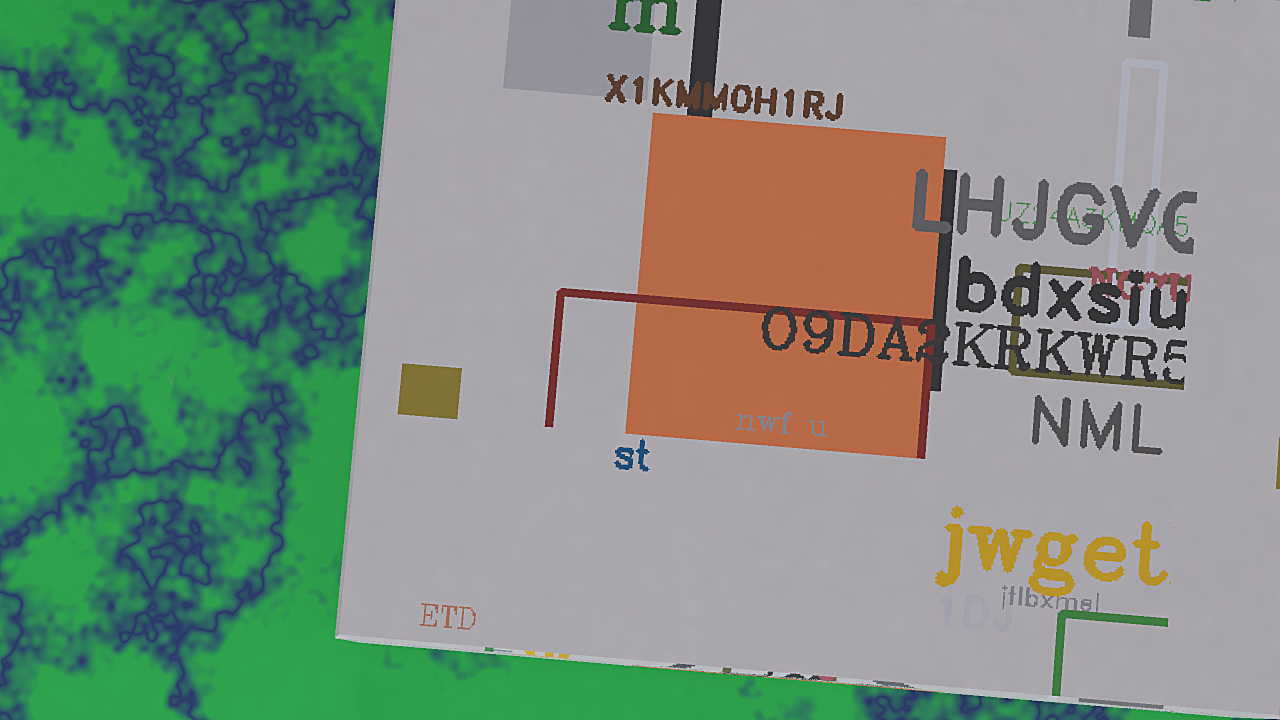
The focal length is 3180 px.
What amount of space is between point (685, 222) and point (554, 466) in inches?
2.25

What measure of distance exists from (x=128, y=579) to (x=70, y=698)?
1.14 inches

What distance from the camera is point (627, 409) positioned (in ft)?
2.14

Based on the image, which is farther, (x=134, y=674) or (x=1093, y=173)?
(x=134, y=674)

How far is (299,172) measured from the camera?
2.347ft

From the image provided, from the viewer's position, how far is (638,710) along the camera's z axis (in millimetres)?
703

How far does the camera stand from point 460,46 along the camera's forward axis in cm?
65.9

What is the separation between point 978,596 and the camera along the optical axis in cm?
64.7

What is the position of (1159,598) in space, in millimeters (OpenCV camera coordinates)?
(106, 49, 647)

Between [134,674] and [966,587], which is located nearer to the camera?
[966,587]

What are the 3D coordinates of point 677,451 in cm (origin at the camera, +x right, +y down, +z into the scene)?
(0.8, 1.9, 65.1)

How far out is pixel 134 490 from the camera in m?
0.71

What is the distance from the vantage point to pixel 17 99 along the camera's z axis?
717 mm

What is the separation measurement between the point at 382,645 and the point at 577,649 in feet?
0.24

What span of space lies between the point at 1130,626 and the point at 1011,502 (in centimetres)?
3.5

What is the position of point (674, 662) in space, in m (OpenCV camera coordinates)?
(0.007, 0.062, 0.646)

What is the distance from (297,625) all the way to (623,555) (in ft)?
0.31

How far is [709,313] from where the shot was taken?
654mm

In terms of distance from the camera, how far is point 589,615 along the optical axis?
64.7 centimetres

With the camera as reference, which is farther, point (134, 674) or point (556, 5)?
point (134, 674)

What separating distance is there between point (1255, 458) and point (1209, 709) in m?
0.05
